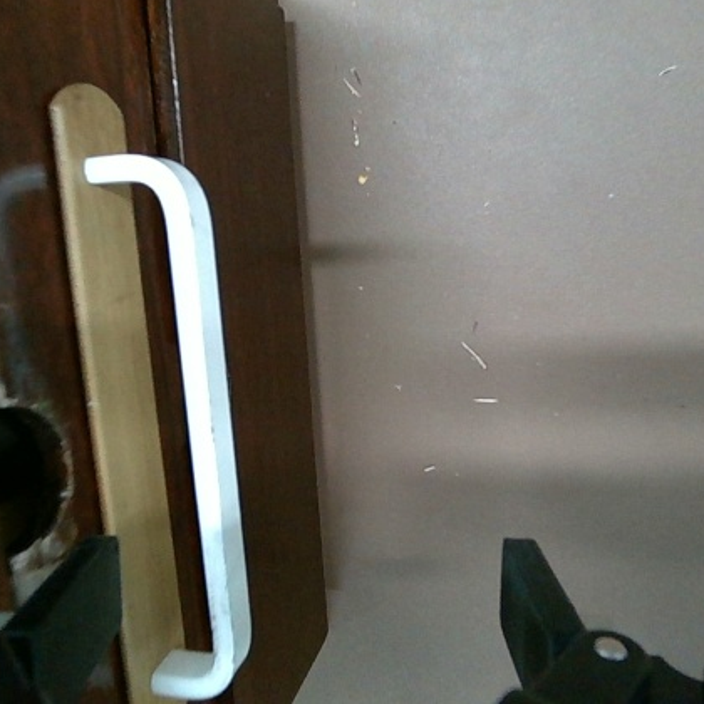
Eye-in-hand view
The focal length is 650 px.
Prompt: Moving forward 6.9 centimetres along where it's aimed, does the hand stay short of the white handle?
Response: no

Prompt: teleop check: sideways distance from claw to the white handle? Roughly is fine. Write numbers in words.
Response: four centimetres to the left

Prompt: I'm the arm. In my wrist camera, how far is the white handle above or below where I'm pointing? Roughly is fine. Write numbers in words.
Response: five centimetres down

